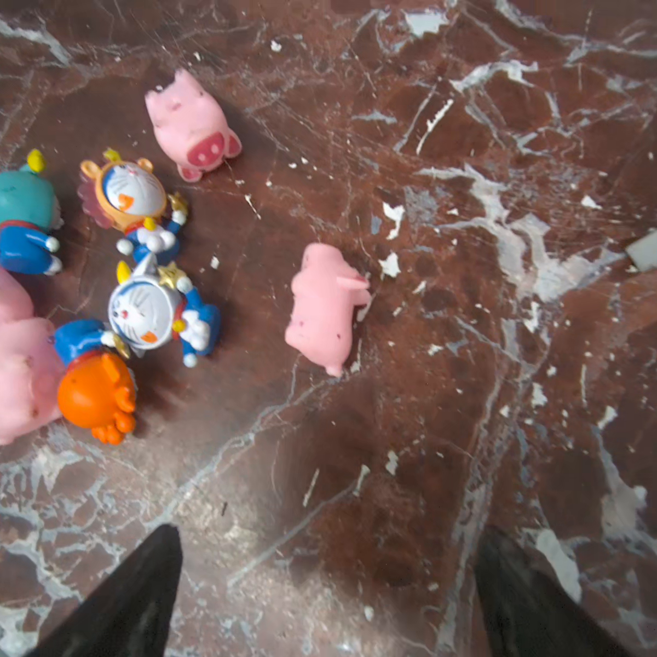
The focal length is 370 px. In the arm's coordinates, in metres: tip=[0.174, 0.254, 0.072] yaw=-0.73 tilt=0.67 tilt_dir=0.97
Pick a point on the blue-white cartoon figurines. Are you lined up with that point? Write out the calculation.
Blue-white cartoon figurines: at (147, 310)
Spot straight below the gripper: (335, 489)
Gap right in the image ≈ -0.073 m
Gap up in the image ≈ 0.068 m
Image right, in the arm's axes = (cos(yaw), sin(yaw)) = (cos(-0.73), sin(-0.73)) = (0.745, -0.667)
Image up, in the arm's axes = (-sin(yaw), cos(yaw)) = (0.667, 0.745)
Move = gap right · image right + gap up · image up = -0.073 · (0.745, -0.667) + 0.068 · (0.667, 0.745) = (-0.009, 0.099) m
Target = tip + move = (0.174, 0.254) + (-0.009, 0.099) = (0.165, 0.353) m
Distance to move = √((-0.009)² + 0.099²) = 0.099 m
Lined up (within 0.02 m)? 0.099 ≥ 0.02, so no
